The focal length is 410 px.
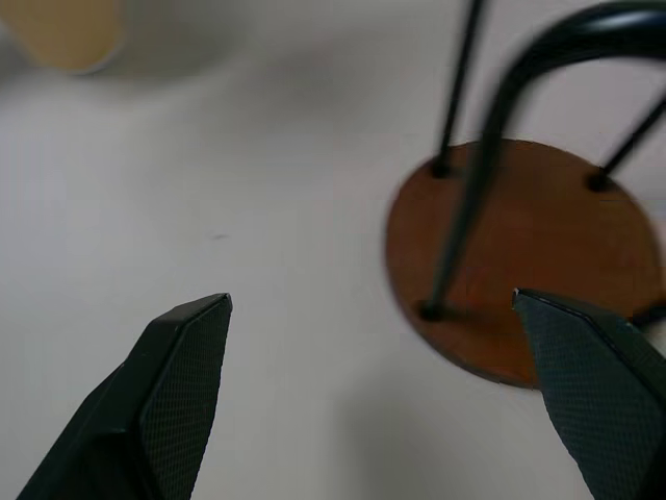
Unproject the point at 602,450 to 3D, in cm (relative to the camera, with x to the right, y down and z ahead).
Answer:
(4.7, 3.4, 6.9)

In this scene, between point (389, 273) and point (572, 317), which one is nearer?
point (572, 317)

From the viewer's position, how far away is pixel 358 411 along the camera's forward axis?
13.5 centimetres

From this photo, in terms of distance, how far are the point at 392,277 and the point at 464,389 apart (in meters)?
0.049

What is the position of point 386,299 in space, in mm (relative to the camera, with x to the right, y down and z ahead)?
(23, 19, 159)

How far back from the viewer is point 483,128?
0.084m

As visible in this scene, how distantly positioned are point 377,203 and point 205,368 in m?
0.115

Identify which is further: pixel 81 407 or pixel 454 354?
pixel 454 354

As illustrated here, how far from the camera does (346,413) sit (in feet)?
0.440

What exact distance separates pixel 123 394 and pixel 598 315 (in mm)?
84

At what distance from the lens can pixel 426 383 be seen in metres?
0.140

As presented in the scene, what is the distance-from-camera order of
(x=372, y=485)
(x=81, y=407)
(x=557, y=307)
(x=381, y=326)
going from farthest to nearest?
1. (x=381, y=326)
2. (x=372, y=485)
3. (x=557, y=307)
4. (x=81, y=407)

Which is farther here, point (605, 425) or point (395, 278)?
point (395, 278)

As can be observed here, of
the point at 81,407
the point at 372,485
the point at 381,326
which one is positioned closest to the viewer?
the point at 81,407

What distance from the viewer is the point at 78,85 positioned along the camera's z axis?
230 mm

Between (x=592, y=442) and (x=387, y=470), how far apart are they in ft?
0.220

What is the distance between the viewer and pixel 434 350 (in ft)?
0.496

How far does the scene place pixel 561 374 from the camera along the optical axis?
0.082 metres

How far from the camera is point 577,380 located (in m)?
0.077

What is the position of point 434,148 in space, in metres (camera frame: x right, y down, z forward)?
(0.049, -0.046, 0.187)

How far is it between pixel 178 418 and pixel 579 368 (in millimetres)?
73

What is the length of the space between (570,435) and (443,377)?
0.208 feet

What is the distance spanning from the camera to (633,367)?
0.210ft
